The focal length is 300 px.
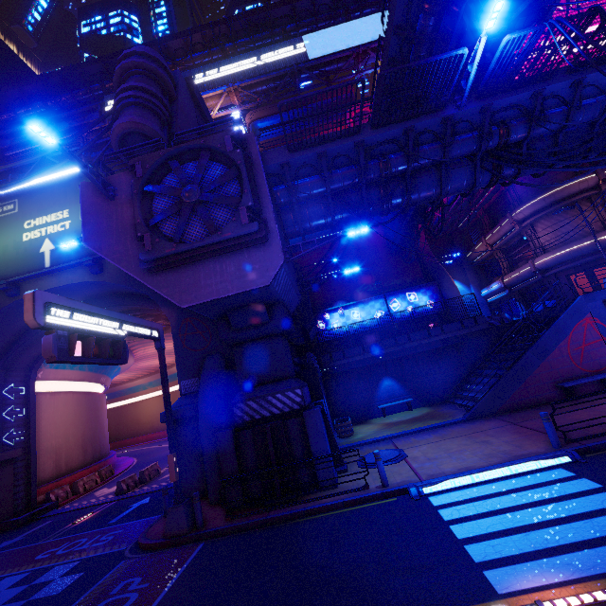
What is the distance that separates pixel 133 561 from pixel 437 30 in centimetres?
2505

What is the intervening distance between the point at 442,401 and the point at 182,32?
4931cm

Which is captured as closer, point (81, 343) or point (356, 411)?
point (81, 343)

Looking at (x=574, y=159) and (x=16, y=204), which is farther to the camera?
(x=16, y=204)

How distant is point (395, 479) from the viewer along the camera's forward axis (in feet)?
33.1

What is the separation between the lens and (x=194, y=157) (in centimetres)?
1118

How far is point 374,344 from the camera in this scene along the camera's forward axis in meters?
22.9

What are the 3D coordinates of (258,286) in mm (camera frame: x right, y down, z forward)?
(-1535, -566, 10344)

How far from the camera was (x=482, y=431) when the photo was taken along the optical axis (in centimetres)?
1295

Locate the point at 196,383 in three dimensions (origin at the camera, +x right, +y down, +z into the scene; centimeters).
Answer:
(-525, 394, 1493)

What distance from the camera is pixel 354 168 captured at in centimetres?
1270

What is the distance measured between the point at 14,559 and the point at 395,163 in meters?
22.1

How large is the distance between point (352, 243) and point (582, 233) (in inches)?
729

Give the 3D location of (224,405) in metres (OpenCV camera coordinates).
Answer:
(-3.44, 4.52, 13.33)

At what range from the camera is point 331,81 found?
37.1 meters

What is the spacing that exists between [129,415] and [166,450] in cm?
2792

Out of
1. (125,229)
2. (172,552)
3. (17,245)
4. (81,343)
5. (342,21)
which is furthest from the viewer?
(342,21)

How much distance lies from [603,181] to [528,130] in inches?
654

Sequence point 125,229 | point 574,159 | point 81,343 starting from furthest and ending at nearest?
point 574,159 > point 125,229 > point 81,343

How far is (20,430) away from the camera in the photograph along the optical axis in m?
19.7

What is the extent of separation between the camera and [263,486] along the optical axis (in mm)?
10977

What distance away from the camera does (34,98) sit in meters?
39.4
